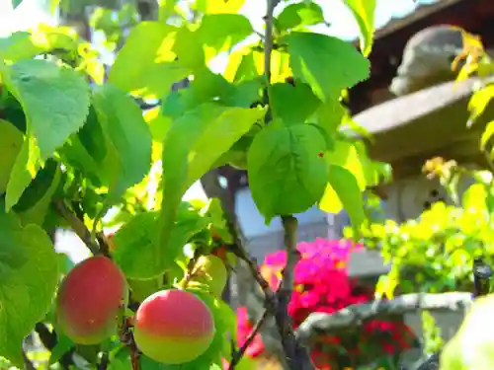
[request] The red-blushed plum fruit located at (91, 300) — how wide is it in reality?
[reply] approximately 3.2 centimeters
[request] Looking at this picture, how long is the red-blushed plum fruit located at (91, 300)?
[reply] approximately 4.5 centimeters
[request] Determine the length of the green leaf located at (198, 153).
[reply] approximately 7.6 centimeters
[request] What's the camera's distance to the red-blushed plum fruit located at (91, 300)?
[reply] approximately 57.3 centimeters
